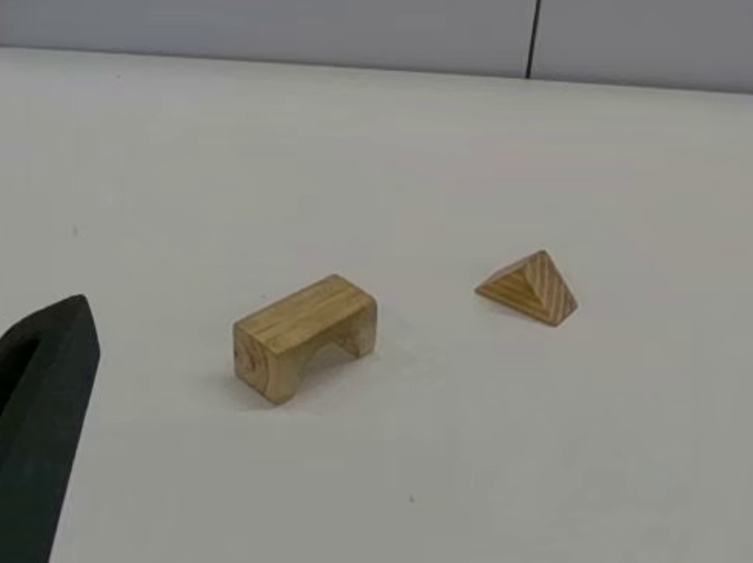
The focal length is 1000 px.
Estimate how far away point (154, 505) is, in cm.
38.0
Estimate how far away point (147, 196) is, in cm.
55.9
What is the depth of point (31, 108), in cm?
63.3
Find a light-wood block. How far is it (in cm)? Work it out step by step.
Location: (324, 317)
Endpoints: (237, 375), (372, 297)
Span in the image = sqrt((372 - 237)**2 + (375 - 297)**2) = 156 px
Physical span ~ 6.8 cm
Depth = focal length * physical span / span in the image = 1000 * 6.8 / 156 = 43.6 cm
